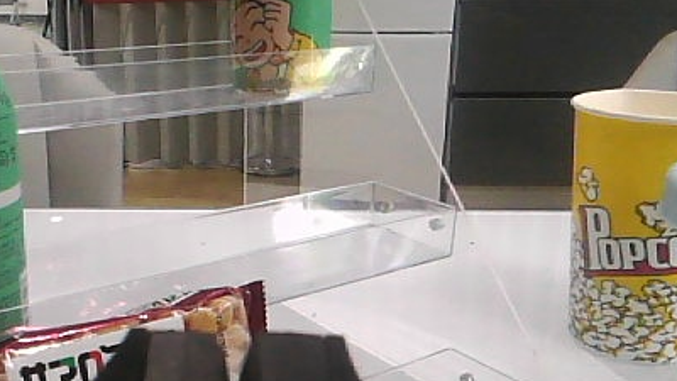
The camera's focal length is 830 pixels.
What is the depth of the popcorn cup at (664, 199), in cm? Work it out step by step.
Actual size ≈ 19.5 cm
Edge pixels: (654, 361), (671, 92)
Apparent size = √((671 − 654)² + (361 − 92)²) = 270 px
Depth = focal length × actual size / apparent size = 830 × 19.5 / 270 = 59.9 cm
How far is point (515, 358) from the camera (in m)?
0.60
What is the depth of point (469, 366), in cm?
58.8
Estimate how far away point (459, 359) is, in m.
0.60
